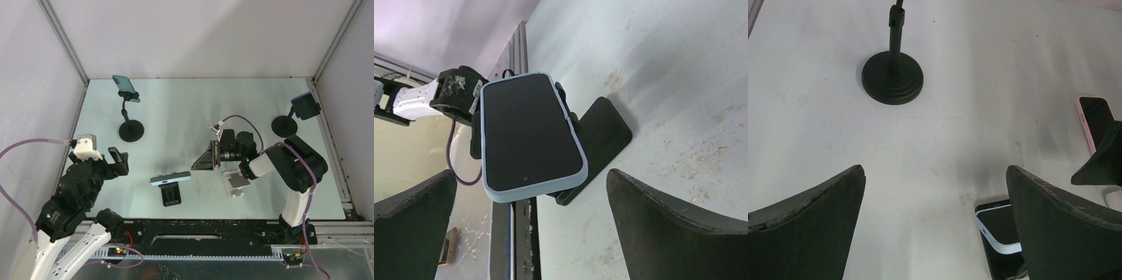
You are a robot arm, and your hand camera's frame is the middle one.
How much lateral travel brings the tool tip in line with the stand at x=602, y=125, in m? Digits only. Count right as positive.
0.073

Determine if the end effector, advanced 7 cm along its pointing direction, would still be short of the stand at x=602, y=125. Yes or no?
Yes

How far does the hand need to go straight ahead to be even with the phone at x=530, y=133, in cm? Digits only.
5.6

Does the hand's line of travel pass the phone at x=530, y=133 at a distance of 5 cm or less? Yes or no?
Yes

